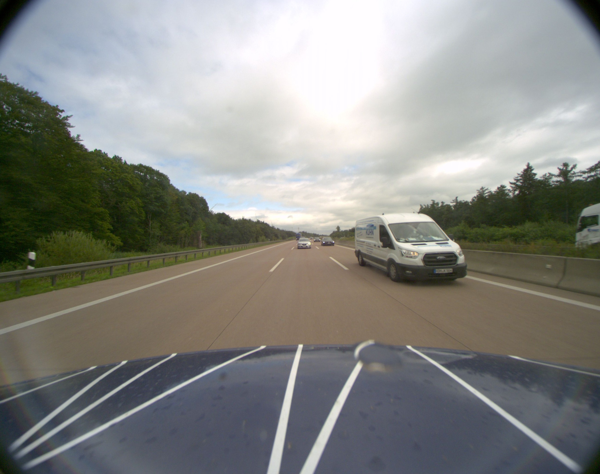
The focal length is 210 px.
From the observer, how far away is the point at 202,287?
7.42 m

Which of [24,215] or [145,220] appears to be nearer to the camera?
[24,215]

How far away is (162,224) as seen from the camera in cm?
6527

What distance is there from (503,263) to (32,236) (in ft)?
124

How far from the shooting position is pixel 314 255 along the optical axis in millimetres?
18310

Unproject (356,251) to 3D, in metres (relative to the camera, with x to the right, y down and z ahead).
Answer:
(2.99, 0.63, 11.43)

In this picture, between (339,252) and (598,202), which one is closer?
(339,252)

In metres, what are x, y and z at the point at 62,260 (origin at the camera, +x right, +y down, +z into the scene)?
(-17.32, 1.53, 15.31)

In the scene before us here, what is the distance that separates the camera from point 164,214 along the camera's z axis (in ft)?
210

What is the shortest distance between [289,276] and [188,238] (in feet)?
247

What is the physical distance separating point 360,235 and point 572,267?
7.09 metres

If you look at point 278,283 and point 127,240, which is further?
point 127,240

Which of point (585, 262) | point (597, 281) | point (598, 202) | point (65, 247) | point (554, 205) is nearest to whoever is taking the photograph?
point (597, 281)

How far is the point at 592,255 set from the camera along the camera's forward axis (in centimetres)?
595

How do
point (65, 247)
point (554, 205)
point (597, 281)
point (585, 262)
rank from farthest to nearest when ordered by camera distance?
point (554, 205)
point (65, 247)
point (585, 262)
point (597, 281)

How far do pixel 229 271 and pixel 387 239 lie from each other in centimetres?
837

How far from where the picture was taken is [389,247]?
9798 mm

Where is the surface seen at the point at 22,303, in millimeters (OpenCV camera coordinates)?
(-8173, 1876, 6178)

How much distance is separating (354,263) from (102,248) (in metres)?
19.7

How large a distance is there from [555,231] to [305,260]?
54648 mm

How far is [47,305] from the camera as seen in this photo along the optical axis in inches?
230

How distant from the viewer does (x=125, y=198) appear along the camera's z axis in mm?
50196

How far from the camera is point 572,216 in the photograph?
181 ft
